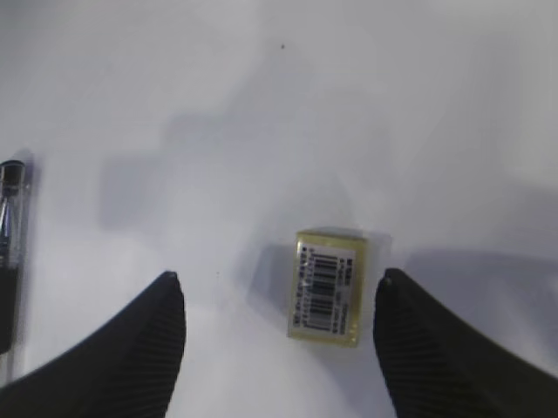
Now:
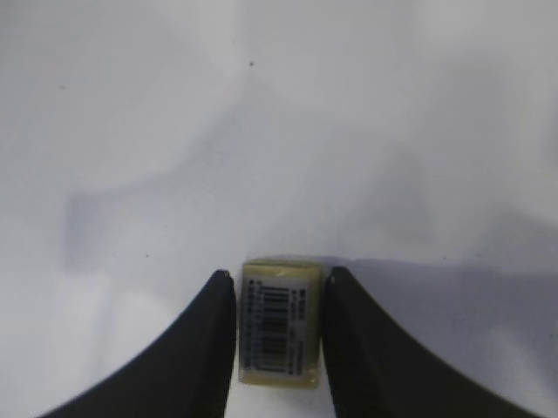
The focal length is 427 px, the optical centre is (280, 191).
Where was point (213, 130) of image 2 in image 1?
[262, 120]
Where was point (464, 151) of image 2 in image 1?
[489, 140]
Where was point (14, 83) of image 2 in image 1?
[83, 77]
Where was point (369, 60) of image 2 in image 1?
[404, 58]
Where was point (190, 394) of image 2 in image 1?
on the gripper
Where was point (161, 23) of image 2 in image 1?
[217, 25]
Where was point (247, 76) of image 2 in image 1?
[293, 72]
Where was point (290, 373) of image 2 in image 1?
[334, 331]
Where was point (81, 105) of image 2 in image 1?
[144, 97]
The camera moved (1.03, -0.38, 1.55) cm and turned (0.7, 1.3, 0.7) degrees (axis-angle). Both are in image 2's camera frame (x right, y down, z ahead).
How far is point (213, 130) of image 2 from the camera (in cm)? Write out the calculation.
Match in image 1: (262, 120)
Lens distortion: small
Corrected for the turn = (262, 120) rotated by (-0.7, -1.3, -0.7) degrees = (251, 126)
Shift in x = 251 − 213 = 38 px
Pixels from centre = 251 − 280 = -29 px
Depth = (focal length × move right − pixels from centre × move ahead) / shift = (427 × 1.03 − (-29) × 1.55) / 38 = (439.81 − (-44.95)) / 38 = 484.76 / 38 = 12.8 cm
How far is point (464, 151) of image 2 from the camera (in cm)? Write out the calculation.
Match in image 1: (489, 140)
Lens distortion: small
Corrected for the turn = (489, 140) rotated by (-0.7, -1.3, -0.7) degrees = (476, 143)
Shift in x = 476 − 464 = 12 px
Pixels from centre = 476 − 280 = 196 px
Depth = (focal length × move right − pixels from centre × move ahead) / shift = (427 × 1.03 − 196 × 1.55) / 12 = (439.81 − 303.8) / 12 = 136.01 / 12 = 11.3 cm
